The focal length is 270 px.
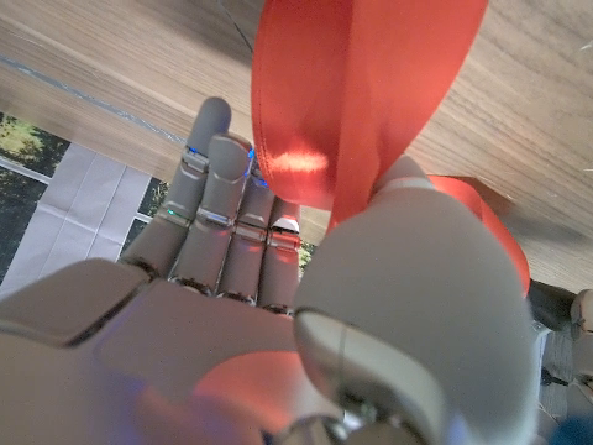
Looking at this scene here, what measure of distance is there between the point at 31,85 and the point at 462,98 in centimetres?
45.0

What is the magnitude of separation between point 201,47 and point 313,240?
46.4 centimetres

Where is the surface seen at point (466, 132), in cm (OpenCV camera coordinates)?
(10.5, -5.1, 18.1)

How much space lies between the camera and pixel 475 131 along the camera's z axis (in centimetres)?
17.8

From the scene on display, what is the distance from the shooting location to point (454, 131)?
0.183m

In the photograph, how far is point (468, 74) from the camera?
0.144 m

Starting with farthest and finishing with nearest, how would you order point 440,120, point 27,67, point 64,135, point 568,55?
point 64,135 → point 27,67 → point 440,120 → point 568,55

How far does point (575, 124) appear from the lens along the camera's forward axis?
0.153 metres

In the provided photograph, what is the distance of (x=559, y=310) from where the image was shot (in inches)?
9.12

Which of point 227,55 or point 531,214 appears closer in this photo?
point 227,55

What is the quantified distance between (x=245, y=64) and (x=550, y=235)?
298mm

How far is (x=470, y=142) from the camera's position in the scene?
0.188m

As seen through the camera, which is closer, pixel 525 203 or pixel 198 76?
pixel 198 76

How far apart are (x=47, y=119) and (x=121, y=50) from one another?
336 mm

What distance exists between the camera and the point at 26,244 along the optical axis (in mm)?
455

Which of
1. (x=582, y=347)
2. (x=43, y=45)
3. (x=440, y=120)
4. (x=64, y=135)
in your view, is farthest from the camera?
(x=64, y=135)

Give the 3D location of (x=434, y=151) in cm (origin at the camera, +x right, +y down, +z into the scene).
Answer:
(9.8, -4.7, 20.7)

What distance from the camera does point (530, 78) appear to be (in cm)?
13.8

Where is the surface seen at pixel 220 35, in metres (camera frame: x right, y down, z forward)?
(-0.046, -0.104, 0.165)

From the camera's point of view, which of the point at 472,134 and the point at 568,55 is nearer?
the point at 568,55

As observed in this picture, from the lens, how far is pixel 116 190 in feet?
1.710

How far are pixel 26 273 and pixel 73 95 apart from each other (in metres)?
0.343

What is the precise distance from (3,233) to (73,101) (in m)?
0.308
